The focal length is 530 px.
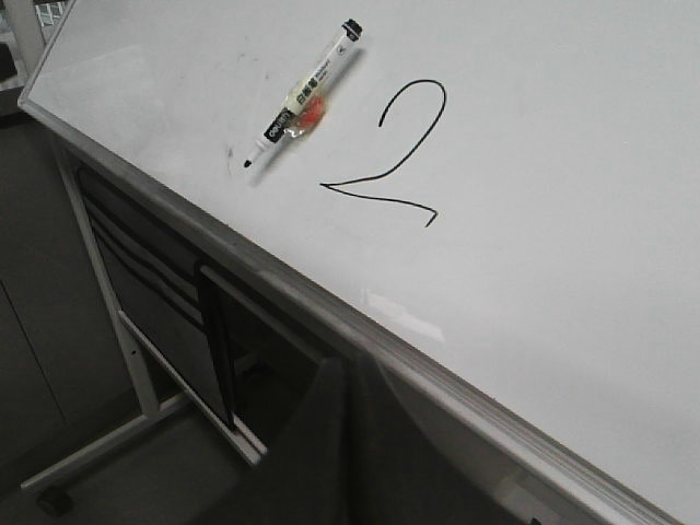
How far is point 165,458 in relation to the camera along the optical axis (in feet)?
4.212

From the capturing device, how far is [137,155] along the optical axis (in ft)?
1.883

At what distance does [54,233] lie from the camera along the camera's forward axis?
3.301ft

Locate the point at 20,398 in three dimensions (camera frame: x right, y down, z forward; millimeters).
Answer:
(-701, 310, 1133)

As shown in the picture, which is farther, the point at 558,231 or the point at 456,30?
the point at 456,30

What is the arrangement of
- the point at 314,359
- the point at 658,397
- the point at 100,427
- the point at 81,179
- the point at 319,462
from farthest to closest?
the point at 100,427 → the point at 81,179 → the point at 314,359 → the point at 658,397 → the point at 319,462

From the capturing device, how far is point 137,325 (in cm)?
101.4

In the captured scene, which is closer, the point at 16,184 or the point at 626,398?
the point at 626,398

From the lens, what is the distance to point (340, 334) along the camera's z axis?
1.127 feet

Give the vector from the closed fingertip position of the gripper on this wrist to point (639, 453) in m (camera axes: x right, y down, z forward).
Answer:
(0.124, 0.057, 0.120)

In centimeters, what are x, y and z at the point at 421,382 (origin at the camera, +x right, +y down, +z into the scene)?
(3.8, 7.4, 30.2)

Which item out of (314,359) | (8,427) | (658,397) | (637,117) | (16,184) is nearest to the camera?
(658,397)

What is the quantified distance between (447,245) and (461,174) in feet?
0.150

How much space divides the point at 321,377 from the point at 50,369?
124.0 cm

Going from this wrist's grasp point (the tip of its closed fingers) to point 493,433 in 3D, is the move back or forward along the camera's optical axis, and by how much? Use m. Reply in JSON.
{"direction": "forward", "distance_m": 0.155}

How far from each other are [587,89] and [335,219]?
179mm

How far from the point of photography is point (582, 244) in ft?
0.906

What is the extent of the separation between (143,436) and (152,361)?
9.03 inches

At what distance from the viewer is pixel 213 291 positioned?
0.630 m

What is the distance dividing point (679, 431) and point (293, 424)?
21.5 centimetres

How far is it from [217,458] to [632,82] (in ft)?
4.057

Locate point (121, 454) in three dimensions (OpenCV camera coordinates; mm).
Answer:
(-560, 490, 1302)

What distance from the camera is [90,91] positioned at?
684 mm

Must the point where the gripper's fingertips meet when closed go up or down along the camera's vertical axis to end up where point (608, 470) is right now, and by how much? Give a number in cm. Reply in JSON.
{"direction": "down", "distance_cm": 6.7}

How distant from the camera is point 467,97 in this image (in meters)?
0.344

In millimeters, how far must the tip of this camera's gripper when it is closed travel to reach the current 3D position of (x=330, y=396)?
26
